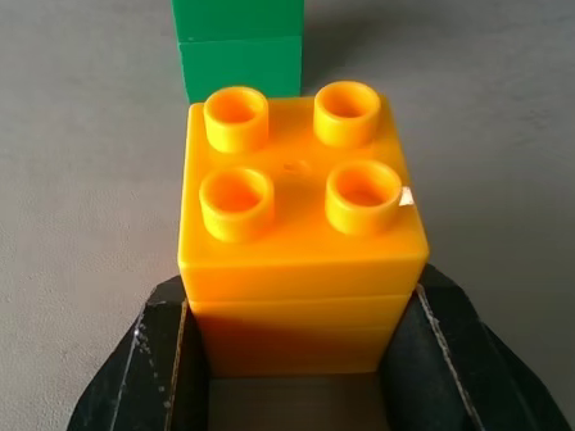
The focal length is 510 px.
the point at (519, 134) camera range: 13.2 centimetres
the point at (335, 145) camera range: 8.0 centimetres
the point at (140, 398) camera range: 6.0 centimetres
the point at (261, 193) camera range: 7.1 centimetres
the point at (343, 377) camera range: 8.7 centimetres
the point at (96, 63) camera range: 15.1 centimetres
